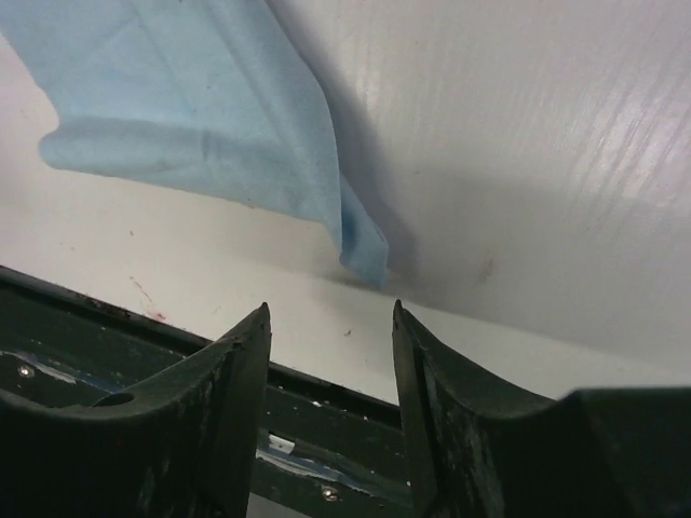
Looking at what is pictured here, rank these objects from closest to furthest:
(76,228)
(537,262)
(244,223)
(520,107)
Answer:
(520,107)
(537,262)
(244,223)
(76,228)

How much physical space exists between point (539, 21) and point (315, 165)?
7.0cm

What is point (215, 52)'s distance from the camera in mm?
132

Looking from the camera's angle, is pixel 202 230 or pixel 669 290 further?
pixel 202 230

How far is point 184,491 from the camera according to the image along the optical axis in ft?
0.226

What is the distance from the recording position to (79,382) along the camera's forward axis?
292 mm

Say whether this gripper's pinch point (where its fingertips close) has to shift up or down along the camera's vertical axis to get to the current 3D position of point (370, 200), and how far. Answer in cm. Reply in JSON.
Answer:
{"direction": "up", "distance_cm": 4.0}

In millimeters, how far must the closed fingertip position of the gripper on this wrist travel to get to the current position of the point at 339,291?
22

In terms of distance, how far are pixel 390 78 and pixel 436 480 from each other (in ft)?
0.331

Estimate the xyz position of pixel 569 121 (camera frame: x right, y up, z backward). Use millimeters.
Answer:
(58, 37, -110)

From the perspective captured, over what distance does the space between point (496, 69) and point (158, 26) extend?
105 mm

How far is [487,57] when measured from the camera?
108mm

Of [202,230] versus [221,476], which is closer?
[221,476]

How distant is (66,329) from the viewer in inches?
10.38

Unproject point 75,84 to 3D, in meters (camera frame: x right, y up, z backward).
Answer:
(-0.102, 0.066, -0.157)

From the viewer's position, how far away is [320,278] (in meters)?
0.169

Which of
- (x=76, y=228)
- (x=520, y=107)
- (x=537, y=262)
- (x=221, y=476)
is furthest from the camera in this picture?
(x=76, y=228)

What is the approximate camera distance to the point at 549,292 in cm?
13.9

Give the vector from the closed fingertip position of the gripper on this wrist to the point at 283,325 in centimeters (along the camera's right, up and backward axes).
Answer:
(-2.3, -0.9, -4.2)

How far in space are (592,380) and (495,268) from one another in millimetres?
58

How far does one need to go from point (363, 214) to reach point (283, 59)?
0.053 m

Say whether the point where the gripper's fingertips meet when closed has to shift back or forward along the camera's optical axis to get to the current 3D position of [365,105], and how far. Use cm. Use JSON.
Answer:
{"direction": "back", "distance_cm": 2.4}

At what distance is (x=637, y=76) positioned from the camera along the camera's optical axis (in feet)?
0.328

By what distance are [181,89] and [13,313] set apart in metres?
0.231

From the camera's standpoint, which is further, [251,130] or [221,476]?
[251,130]

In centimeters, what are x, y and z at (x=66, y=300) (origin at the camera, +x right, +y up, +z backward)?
(-16.6, -2.3, -24.7)

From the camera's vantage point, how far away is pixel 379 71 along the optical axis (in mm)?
119
